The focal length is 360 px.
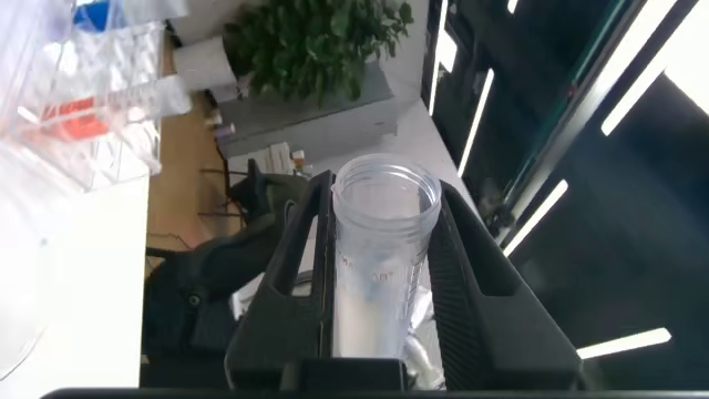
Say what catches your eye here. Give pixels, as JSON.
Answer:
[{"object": "slim clear plastic tube", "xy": [377, 272]}]

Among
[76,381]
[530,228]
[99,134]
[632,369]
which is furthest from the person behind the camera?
[530,228]

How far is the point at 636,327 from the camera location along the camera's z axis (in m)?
3.682

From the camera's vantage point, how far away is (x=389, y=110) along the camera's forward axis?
344.9 cm

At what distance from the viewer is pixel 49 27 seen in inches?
13.36

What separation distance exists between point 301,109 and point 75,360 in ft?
10.473

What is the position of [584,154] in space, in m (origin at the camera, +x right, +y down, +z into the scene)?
(2.460, -0.517, 3.775)

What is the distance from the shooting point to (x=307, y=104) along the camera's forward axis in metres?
3.300

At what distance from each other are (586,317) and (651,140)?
2250mm

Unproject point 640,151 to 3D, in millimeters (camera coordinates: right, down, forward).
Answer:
(2605, -471, 3207)

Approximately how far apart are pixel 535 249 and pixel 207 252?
4.851 meters

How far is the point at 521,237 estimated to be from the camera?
499.8cm

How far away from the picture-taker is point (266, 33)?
2682mm

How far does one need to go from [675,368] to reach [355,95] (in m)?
3.973

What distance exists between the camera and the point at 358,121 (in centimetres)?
346.5

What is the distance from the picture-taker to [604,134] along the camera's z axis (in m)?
3.461

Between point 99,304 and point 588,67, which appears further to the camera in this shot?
point 588,67

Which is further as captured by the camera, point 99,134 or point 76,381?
point 99,134
